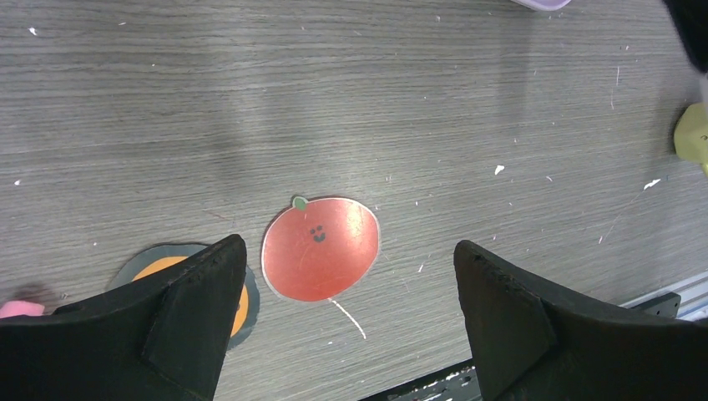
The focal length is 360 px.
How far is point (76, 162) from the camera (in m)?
0.186
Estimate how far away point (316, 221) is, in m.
0.249
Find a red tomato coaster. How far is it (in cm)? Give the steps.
Position in the image: (321, 247)
Endpoints: (261, 249), (380, 249)
Span in pixels = 380 - 261 = 119 px
Actual span ~ 8.9 cm
Depth = focal length * actual span / span in pixels = 360 * 8.9 / 119 = 26.9 cm
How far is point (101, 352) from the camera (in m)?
0.064
